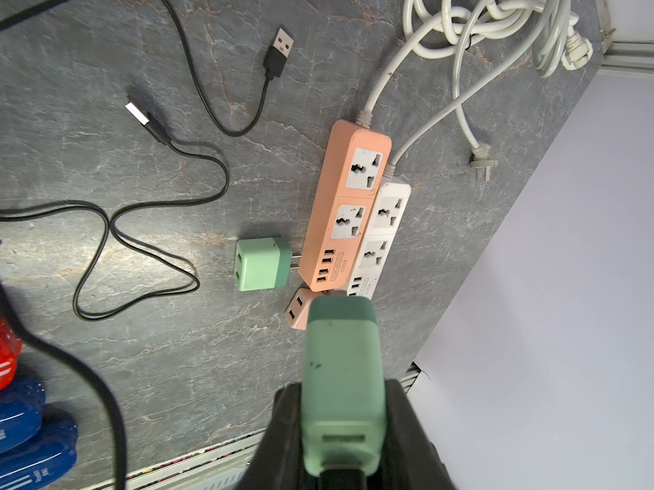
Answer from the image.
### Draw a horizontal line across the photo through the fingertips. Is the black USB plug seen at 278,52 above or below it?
above

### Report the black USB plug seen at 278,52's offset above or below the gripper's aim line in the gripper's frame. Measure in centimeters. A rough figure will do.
11 centimeters up

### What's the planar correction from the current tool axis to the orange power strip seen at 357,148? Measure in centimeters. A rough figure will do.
2 centimeters right / 5 centimeters up

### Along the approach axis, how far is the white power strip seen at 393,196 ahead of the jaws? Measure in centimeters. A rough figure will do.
21 centimeters

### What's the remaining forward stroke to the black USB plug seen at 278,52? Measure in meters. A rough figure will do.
0.16 meters

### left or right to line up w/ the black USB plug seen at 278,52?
left

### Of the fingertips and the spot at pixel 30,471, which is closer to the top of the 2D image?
the fingertips

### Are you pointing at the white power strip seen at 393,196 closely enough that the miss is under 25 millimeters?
no

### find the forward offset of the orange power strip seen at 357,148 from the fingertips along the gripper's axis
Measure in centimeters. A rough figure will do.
18 centimeters

